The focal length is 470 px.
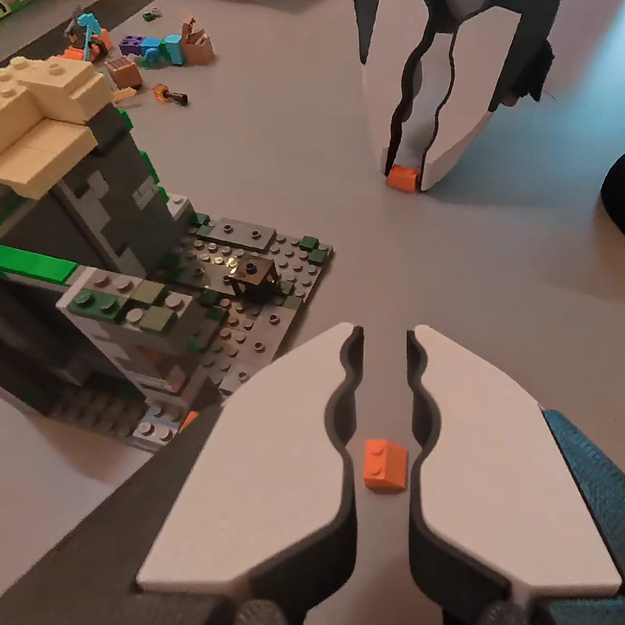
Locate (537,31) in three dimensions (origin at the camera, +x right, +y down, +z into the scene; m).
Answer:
(0.104, -0.127, 0.215)

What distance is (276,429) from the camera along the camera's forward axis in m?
0.09

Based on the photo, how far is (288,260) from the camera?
10.00 inches

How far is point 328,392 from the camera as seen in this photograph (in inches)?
3.84

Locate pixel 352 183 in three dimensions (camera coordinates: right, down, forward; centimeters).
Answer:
(2.7, -7.6, 29.3)

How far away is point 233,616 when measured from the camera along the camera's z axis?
0.06 m

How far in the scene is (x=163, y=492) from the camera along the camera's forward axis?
7.7 centimetres

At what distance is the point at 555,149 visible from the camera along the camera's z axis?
0.29 metres

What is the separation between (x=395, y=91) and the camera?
254mm

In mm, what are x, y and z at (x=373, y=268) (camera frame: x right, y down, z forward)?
(34, -22, 248)

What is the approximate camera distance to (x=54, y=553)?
0.07m

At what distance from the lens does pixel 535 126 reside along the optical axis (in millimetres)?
308

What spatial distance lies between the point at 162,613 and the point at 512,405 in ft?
0.23
